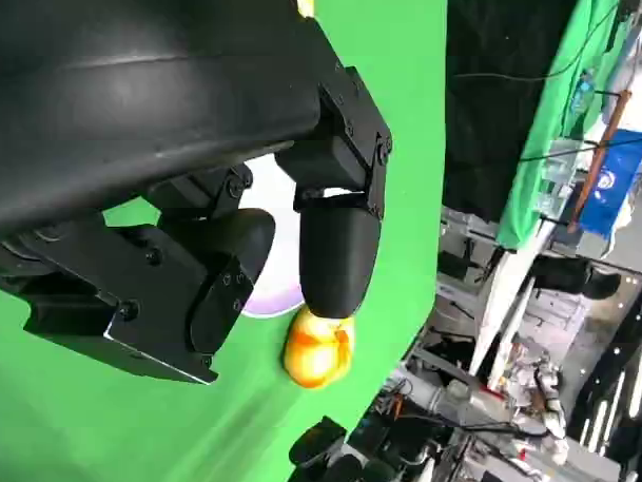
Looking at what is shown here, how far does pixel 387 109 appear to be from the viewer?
43.5cm

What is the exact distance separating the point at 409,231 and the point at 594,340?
396.9 cm

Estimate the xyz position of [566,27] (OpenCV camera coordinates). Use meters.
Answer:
(0.415, -0.362, 0.688)

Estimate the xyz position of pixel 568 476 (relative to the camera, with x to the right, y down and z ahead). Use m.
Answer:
(1.533, 1.463, 2.506)

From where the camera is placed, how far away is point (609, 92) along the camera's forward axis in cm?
111.1

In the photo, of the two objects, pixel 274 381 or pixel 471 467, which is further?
pixel 471 467

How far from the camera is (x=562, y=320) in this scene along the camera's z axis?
12.357 feet

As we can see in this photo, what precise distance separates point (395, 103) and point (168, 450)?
0.392m

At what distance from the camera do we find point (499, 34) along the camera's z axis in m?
0.753

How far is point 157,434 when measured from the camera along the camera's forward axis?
309 mm

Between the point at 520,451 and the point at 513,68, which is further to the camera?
the point at 520,451

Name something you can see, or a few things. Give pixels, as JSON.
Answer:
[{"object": "black hand shells", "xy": [144, 83]}]

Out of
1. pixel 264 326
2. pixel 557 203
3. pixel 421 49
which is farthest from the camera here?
pixel 557 203

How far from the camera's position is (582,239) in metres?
1.236

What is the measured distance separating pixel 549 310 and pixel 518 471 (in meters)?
1.692

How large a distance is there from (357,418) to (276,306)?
41.3cm

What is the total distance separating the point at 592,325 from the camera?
12.040 ft

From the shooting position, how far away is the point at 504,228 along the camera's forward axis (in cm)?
98.9
